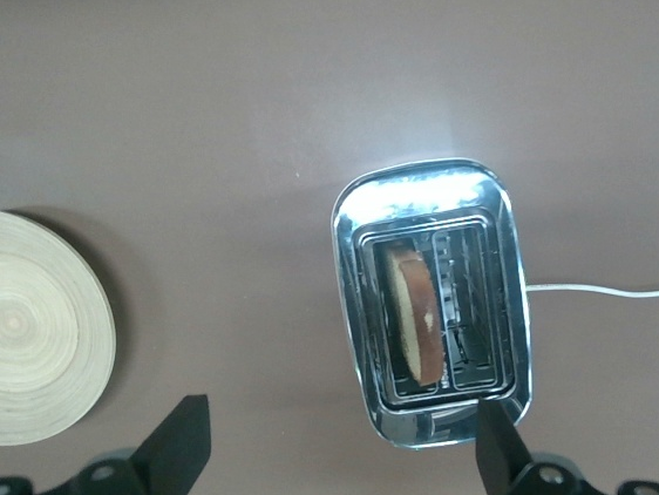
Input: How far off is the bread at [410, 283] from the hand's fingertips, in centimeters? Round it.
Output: Straight-line range from the fingertips to the bread at [410, 283]: 18 centimetres.
